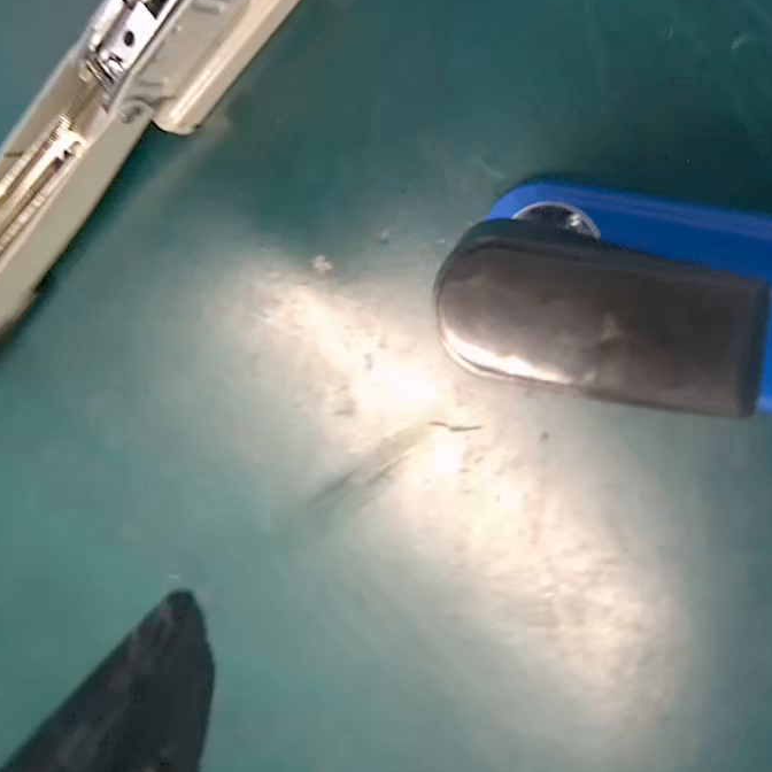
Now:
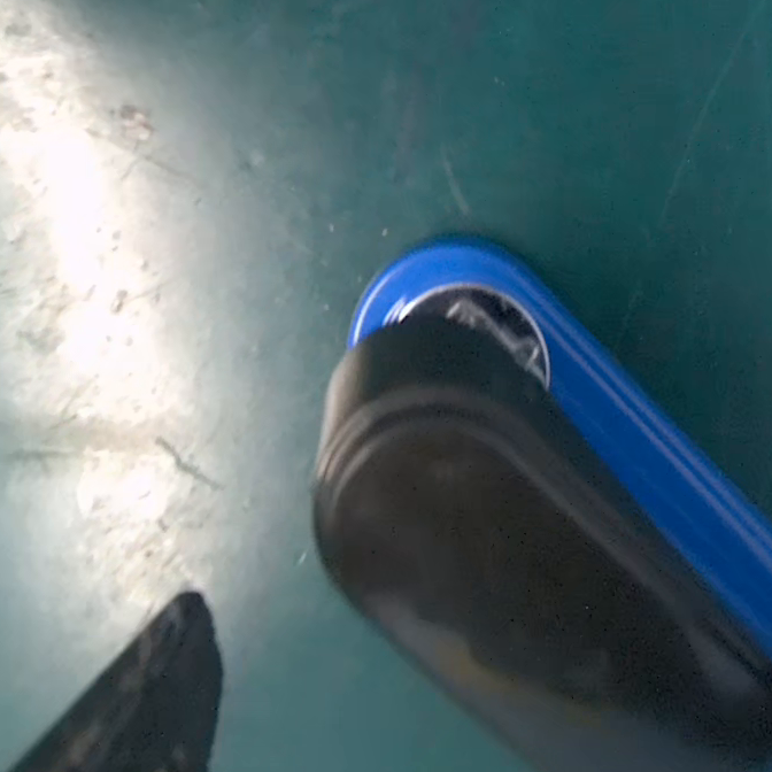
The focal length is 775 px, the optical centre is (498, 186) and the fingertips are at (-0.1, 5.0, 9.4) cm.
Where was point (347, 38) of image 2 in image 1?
[388, 137]
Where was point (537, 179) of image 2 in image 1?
[528, 128]
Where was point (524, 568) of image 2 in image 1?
[540, 299]
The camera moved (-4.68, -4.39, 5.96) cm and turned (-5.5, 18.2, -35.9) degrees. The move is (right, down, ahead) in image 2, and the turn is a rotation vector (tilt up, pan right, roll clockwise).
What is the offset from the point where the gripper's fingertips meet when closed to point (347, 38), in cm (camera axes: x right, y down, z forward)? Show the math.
Match in image 1: (388, 137)
Lens distortion: small
Corrected for the turn = (388, 137) rotated by (5.5, -18.2, 35.9) degrees = (211, -84)
Disparity in x = 211 - 347 = -136 px
Pixels from centre = 211 - 498 = -287 px
Depth = (focal length × move right - pixels from centre × move ahead) / disparity = (775 × (-4.68) - (-287) × 5.96) / (-136) = (-3627 - (-1710.52)) / (-136) = -1916.48 / (-136) = 14.1 cm
Right of the camera ≈ -2.8 cm
Down from the camera ≈ -2.5 cm
Offset = (right, down, depth) - fingertips = (-2.8, -2.5, 14.1) - (-0.1, 5.0, 9.4) = (-2.7, -7.5, 4.7) cm
Is that point where the fingertips would close? no
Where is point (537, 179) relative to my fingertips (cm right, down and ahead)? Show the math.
Match in image 1: (528, 128)
Lens distortion: small
Corrected for the turn = (528, 128) rotated by (5.5, -18.2, 35.9) degrees = (345, 7)
Disparity in x = 345 - 537 = -192 px
Pixels from centre = 345 - 498 = -153 px
Depth = (focal length × move right - pixels from centre × move ahead) / disparity = (775 × (-4.68) - (-153) × 5.96) / (-192) = (-3627 - (-911.88)) / (-192) = -2715.12 / (-192) = 14.1 cm
Right of the camera = (x - centre x) × depth / focal length = (537 - 498) × 14.1 / 775 = 0.7 cm
Down from the camera = (y - centre y) × depth / focal length = (179 - 186) × 14.1 / 775 = -0.1 cm
Offset = (right, down, depth) - fingertips = (0.7, -0.1, 14.1) - (-0.1, 5.0, 9.4) = (0.8, -5.1, 4.7) cm
Is that point where the fingertips would close? no
